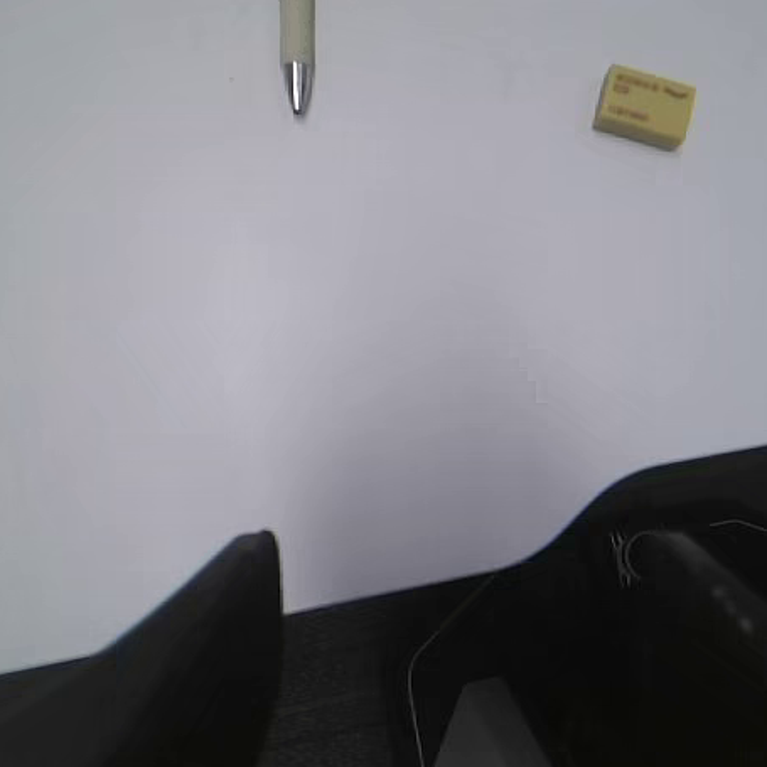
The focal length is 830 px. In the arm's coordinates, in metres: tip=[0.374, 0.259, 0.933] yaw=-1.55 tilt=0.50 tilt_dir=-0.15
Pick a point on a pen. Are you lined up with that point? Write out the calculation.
Pen: at (295, 48)
Going straight down, the gripper lands at: (403, 523)
Offset right in the image ~ -0.041 m
Offset up in the image ~ 0.163 m
Image right, in the arm's axes = (cos(yaw), sin(yaw)) = (cos(-1.55), sin(-1.55)) = (0.021, -1.000)
Image up, in the arm's axes = (-sin(yaw), cos(yaw)) = (1.000, 0.021)
Move = offset right * image right + offset up * image up = -0.041 * (0.021, -1.000) + 0.163 * (1.000, 0.021) = (0.162, 0.044) m
New position = tip + move = (0.374, 0.259) + (0.162, 0.044) = (0.536, 0.303) m
Distance to move = sqrt(0.162**2 + 0.044**2) = 0.168 m
Lined up (within 0.02 m)? 0.168 >= 0.02, so no
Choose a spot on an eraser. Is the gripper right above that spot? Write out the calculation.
Eraser: at (643, 105)
Going straight down, the gripper lands at: (403, 523)
Offset right in the image ~ 0.083 m
Offset up in the image ~ 0.148 m
Image right, in the arm's axes = (cos(yaw), sin(yaw)) = (cos(-1.55), sin(-1.55)) = (0.021, -1.000)
Image up, in the arm's axes = (-sin(yaw), cos(yaw)) = (1.000, 0.021)
Move = offset right * image right + offset up * image up = 0.083 * (0.021, -1.000) + 0.148 * (1.000, 0.021) = (0.150, -0.080) m
New position = tip + move = (0.374, 0.259) + (0.150, -0.080) = (0.524, 0.179) m
Distance to move = sqrt(0.150**2 + (-0.080)**2) = 0.170 m
Lined up (within 0.02 m)? 0.170 >= 0.02, so no
